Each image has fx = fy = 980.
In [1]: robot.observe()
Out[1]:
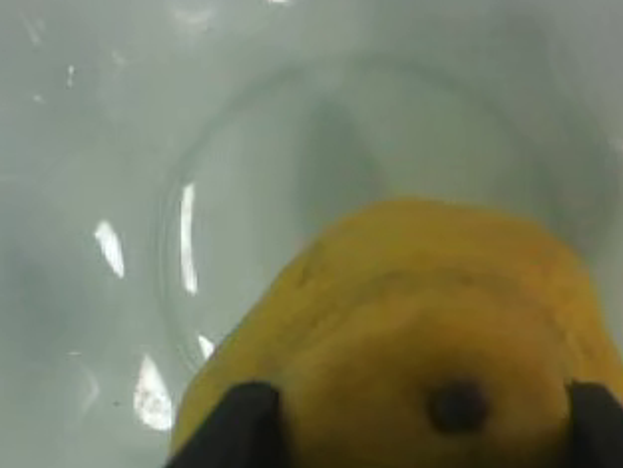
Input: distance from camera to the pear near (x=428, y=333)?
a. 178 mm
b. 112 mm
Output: b
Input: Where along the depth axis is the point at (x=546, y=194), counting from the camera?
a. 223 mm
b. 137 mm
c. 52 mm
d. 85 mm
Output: a
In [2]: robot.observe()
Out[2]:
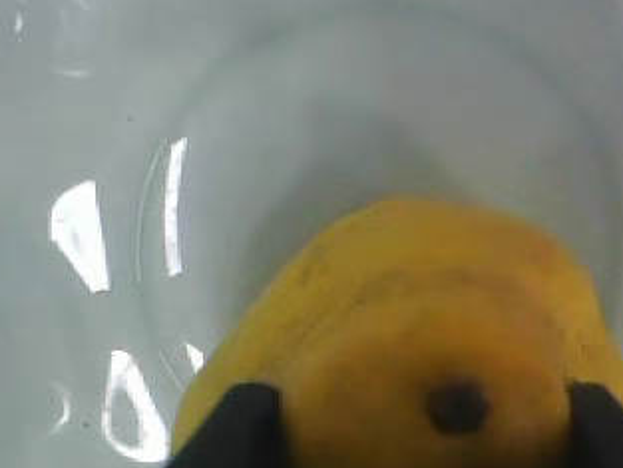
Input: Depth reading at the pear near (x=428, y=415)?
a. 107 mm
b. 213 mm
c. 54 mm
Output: a
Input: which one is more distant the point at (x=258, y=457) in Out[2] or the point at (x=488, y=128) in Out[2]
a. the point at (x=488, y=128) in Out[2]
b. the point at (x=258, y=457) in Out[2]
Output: a
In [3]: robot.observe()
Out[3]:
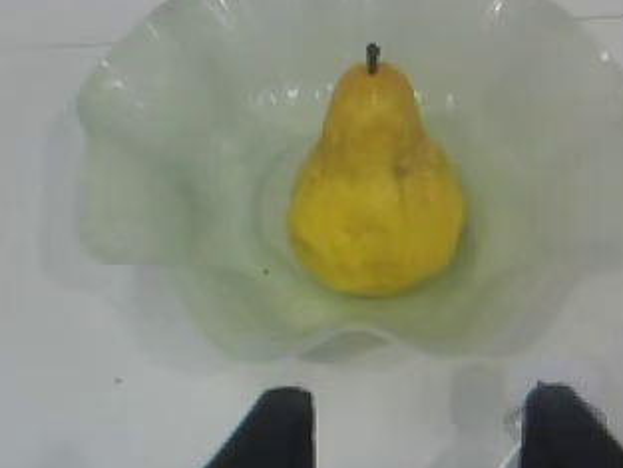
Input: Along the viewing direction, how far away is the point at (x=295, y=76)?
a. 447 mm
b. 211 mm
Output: a
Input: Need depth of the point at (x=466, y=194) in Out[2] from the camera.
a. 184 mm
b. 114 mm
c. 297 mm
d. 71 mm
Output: a
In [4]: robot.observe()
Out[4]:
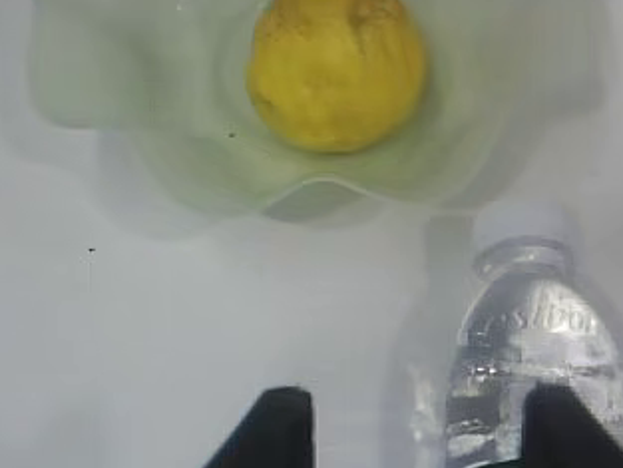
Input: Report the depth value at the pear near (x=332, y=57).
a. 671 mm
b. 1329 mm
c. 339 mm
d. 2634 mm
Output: c
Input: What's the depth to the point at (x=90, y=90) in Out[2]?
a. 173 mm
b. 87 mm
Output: a
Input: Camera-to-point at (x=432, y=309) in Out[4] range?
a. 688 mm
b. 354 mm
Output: b
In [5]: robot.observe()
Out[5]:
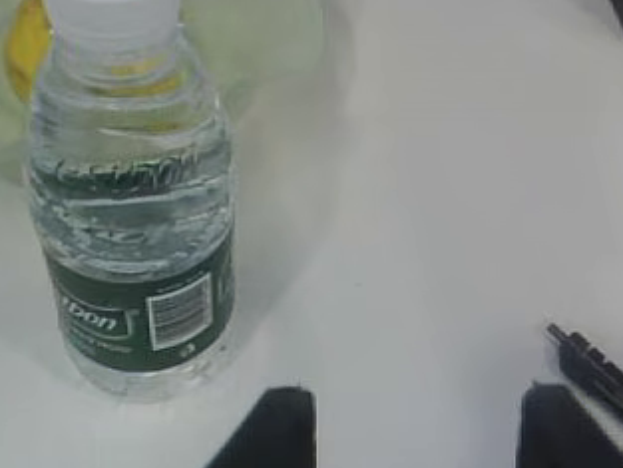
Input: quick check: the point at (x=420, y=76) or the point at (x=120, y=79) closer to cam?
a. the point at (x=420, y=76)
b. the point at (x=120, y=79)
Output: b
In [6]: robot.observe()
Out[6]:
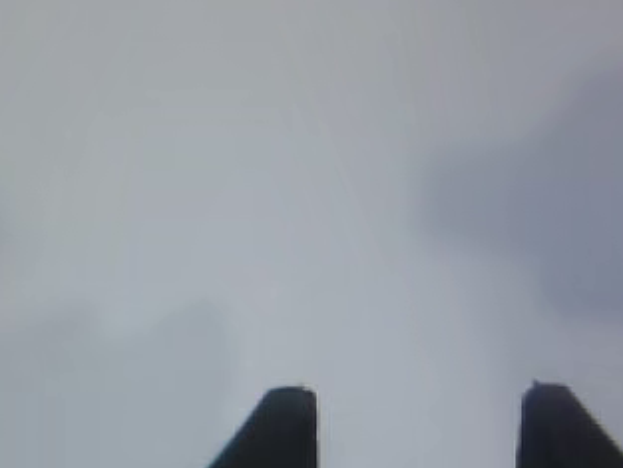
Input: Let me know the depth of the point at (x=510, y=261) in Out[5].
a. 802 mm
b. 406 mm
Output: b
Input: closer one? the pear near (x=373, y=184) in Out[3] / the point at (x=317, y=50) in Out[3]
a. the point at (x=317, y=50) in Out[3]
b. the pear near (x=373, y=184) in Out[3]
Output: b
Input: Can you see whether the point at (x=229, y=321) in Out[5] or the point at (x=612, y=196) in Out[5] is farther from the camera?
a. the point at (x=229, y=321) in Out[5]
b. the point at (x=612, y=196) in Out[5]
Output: b
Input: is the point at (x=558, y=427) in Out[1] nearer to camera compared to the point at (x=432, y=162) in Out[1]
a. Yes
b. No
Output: a
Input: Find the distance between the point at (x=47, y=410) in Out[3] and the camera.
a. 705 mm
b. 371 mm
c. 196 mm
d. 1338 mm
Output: b
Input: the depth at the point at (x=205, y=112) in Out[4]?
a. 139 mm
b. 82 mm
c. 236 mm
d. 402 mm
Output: d
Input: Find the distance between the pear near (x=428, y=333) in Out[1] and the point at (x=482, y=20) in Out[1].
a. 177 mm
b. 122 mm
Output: b
